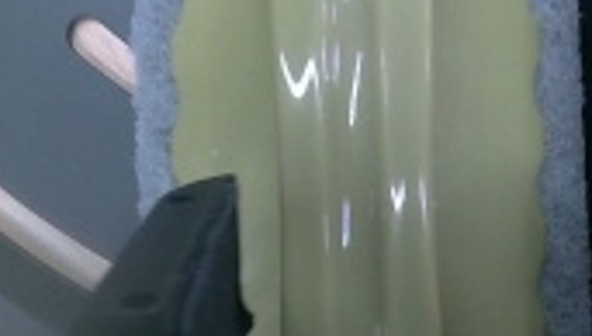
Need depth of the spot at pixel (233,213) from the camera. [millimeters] Depth: 93mm.
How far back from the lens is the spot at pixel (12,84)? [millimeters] Its depth is about 163mm.
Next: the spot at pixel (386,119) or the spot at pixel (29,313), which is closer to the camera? The spot at pixel (386,119) is closest.
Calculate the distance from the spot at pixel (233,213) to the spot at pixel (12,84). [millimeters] ~90mm
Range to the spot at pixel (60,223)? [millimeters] Depth: 162mm.
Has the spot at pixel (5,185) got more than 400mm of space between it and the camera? no
